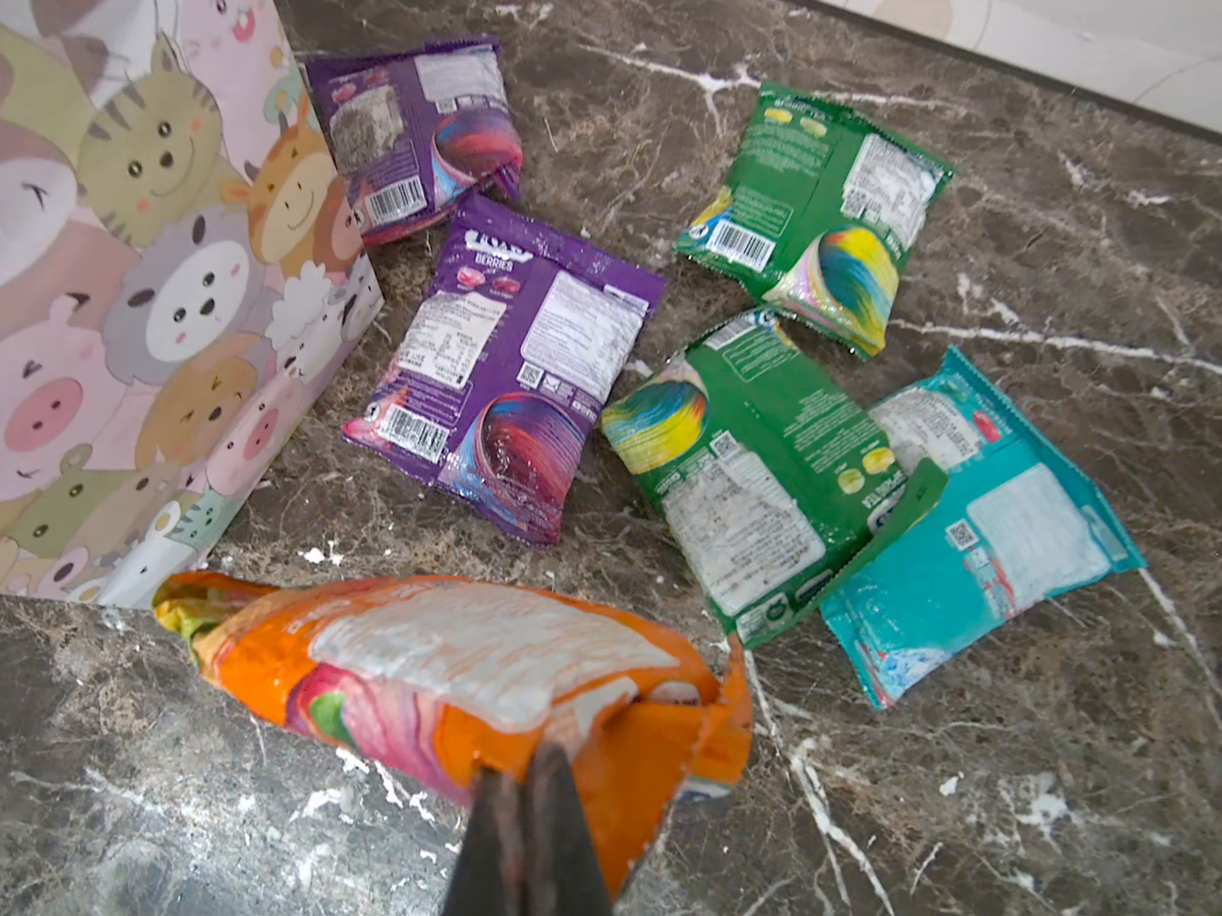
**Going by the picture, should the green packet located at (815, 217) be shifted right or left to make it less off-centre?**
left

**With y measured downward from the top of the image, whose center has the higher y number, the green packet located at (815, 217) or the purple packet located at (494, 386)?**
the purple packet

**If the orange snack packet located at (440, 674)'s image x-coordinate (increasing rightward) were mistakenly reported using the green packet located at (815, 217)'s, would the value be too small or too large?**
too large

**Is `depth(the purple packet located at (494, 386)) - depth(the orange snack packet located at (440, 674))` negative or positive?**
positive

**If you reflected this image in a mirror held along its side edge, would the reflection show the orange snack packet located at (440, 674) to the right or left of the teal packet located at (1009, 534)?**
right

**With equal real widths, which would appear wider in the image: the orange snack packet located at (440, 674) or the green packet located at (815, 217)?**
the orange snack packet

